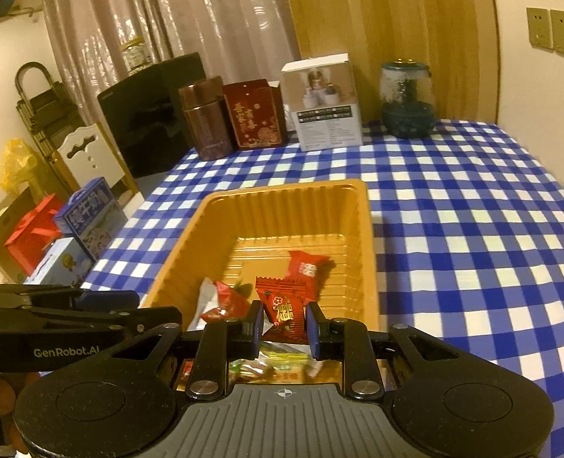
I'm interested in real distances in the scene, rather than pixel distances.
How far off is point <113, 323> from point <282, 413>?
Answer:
About 12.1 centimeters apart.
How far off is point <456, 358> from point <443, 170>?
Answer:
About 44.7 centimeters apart.
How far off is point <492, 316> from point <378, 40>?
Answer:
About 59.1 centimeters apart.
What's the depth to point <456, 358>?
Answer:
It's 5.8 centimeters away.
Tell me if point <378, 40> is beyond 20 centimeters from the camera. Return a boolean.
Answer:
True
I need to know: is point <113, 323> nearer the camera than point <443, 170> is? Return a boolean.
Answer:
True
